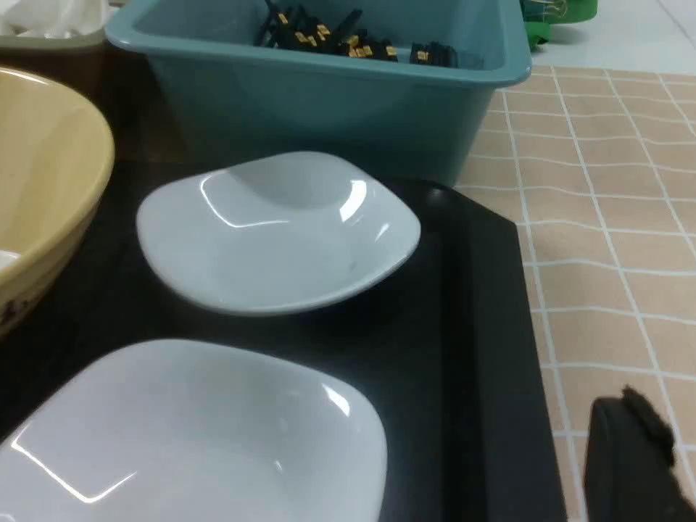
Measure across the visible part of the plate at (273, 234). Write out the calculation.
True size ≈ 12.6 cm
Edge pixels: (152, 268), (404, 204)
Apparent size = √((404 − 152)² + (268 − 204)²) = 260 px
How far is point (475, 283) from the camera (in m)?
0.30
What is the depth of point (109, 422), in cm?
24.2
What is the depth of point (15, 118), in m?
0.31
